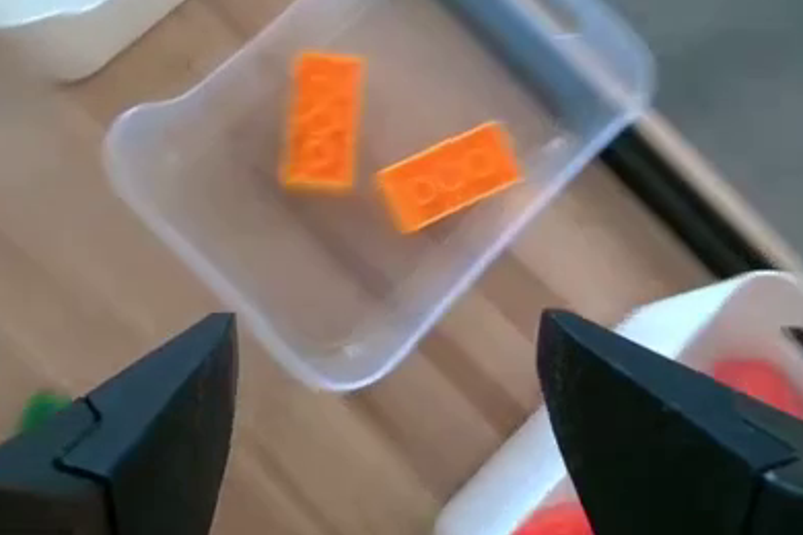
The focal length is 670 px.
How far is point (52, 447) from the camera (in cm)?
6.3
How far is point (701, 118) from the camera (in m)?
1.333
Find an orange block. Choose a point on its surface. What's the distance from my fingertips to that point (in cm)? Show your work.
Where the fingertips would meet: at (393, 338), depth ≈ 10.9 cm
Orange block: at (458, 171), depth ≈ 32.3 cm
Ahead = object depth − fingertip depth = 32.3 − 10.9 = 21.4 cm
Right of the fingertips ≈ 5.2 cm
Down from the fingertips ≈ -4.4 cm
Distance = √(ahead² + right² + down²) = √(21.4² + 5.2² + (-4.4)²) = 22.5 cm
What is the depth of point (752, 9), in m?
1.392
